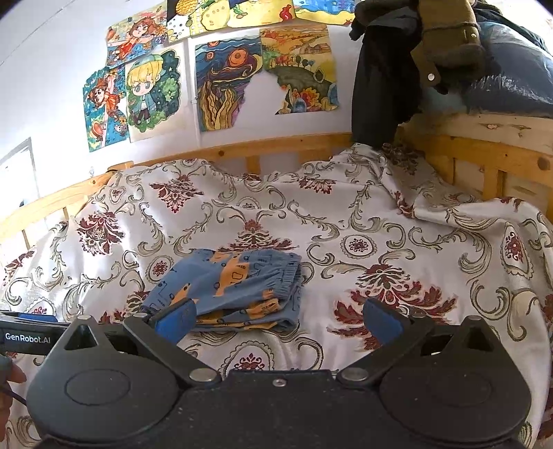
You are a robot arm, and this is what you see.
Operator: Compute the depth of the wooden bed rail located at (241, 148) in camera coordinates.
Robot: 86 cm.
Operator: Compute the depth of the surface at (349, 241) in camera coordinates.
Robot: 47 cm.
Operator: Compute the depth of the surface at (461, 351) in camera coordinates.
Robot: 6 cm.
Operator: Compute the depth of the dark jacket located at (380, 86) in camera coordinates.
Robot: 54 cm.
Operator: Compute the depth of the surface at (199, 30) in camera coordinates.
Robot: 72 cm.
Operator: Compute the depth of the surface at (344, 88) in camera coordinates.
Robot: 83 cm.
